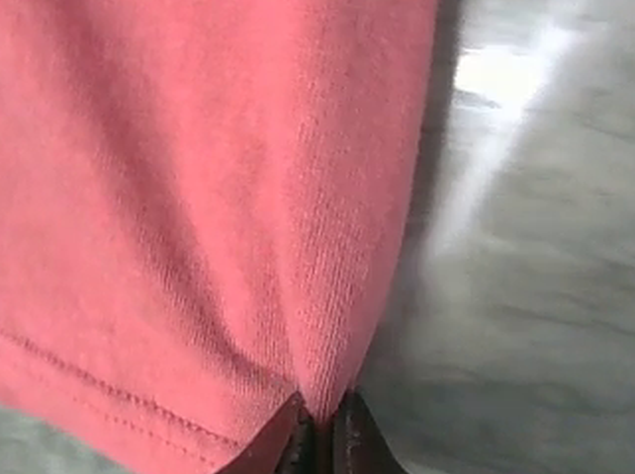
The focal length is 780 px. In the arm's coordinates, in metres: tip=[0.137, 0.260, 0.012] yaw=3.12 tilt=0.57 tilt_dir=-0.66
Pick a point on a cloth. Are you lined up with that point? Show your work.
Cloth: at (64, 119)
Going straight down, the gripper lands at: (326, 414)
Gap right in the picture ≈ -0.051 m
Gap up in the picture ≈ 0.051 m
Picture right, in the arm's axes = (cos(yaw), sin(yaw)) = (cos(3.12), sin(3.12)) = (-1.000, 0.022)
Picture up, in the arm's axes = (-sin(yaw), cos(yaw)) = (-0.022, -1.000)
Move = gap right × picture right + gap up × picture up = -0.051 × (-1.000, 0.022) + 0.051 × (-0.022, -1.000) = (0.050, -0.052) m
Goal = tip + move = (0.137, 0.260) + (0.050, -0.052) = (0.187, 0.208) m
Length of the move = √(0.050² + (-0.052)²) = 0.072 m
Lined up (within 0.02 m)? 0.072 ≥ 0.02, so no
